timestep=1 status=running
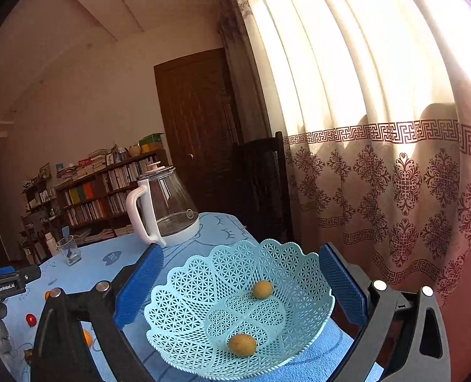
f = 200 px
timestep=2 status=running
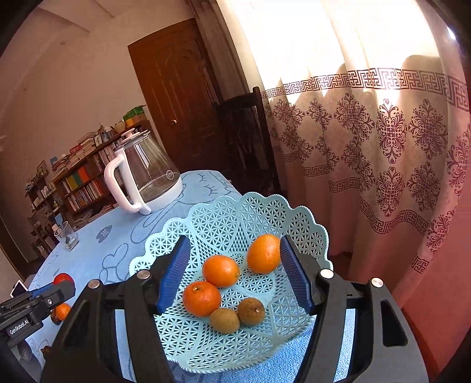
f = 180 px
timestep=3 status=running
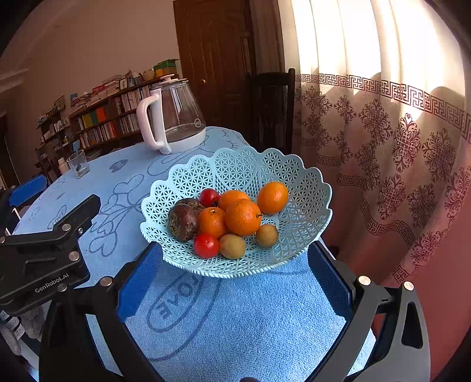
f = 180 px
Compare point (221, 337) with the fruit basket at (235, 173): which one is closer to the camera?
point (221, 337)

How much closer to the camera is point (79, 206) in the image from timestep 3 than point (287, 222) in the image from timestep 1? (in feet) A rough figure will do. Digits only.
4

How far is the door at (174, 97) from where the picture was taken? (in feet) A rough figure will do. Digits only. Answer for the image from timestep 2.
6

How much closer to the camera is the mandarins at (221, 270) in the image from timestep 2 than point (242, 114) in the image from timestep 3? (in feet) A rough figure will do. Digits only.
6

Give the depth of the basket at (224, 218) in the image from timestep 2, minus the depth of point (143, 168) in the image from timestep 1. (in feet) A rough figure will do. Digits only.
-5

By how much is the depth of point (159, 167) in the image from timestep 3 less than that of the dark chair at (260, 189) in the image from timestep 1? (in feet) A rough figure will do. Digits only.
3

